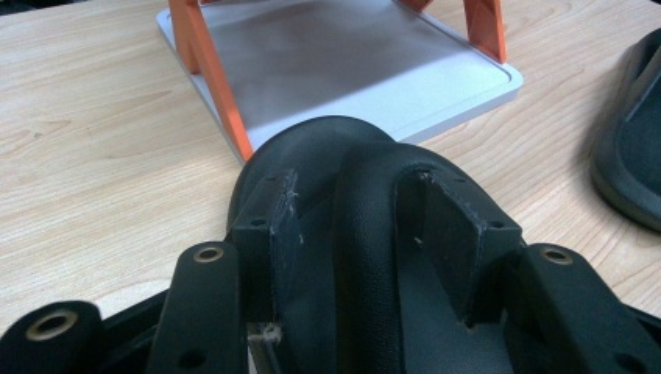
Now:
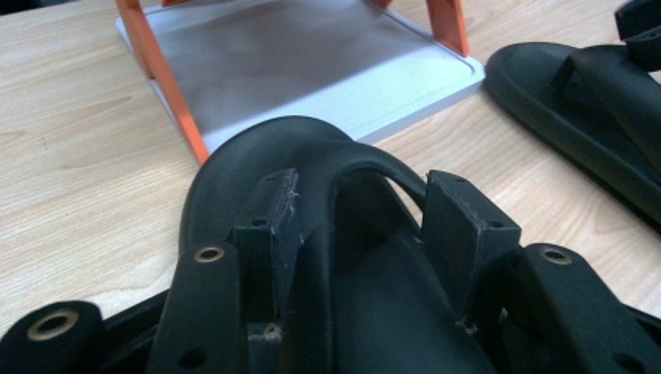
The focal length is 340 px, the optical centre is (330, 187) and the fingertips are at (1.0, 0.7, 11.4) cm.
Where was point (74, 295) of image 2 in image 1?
[121, 281]
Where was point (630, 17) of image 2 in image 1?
out of view
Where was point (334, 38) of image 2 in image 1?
[369, 40]
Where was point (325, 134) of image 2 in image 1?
[368, 135]
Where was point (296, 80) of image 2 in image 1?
[335, 80]
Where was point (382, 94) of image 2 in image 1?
[420, 97]
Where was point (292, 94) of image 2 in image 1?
[331, 94]
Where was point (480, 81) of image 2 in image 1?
[517, 89]
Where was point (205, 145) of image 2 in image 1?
[249, 141]
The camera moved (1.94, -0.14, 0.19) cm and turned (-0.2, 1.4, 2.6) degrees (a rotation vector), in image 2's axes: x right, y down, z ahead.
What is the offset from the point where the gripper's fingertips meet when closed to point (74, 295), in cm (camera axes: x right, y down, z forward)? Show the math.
Match in image 1: (121, 281)
Lens distortion: small
Without the rotation = (121, 281) rotated by (0.2, -1.4, -2.6) degrees = (114, 291)
Parallax in x = 114 - 74 = 40 px
Pixels from centre = 114 - 330 = -216 px
Depth = (focal length · move right - pixels from centre · move ahead) / parallax = (340 · 1.94 - (-216) · 0.19) / 40 = (659.6 - (-41.04)) / 40 = 700.64 / 40 = 17.5 cm
Right of the camera ≈ -13.4 cm
Down from the camera ≈ 5.6 cm
Offset = (right, down, depth) - fingertips = (-13.4, 5.6, 17.5) - (1.0, 0.7, 11.4) = (-14.4, 4.9, 6.1) cm
Would closing now pinch that exact spot? no
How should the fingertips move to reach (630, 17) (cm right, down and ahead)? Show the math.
Match in image 1: out of view, so can't triangulate
Estimated depth ≈ 22.2 cm
Right of the camera ≈ 19.8 cm
Down from the camera ≈ -11.2 cm
Offset = (right, down, depth) - fingertips = (19.8, -11.2, 22.2) - (1.0, 0.7, 11.4) = (18.8, -11.9, 10.8) cm
Would closing now pinch that exact spot? no
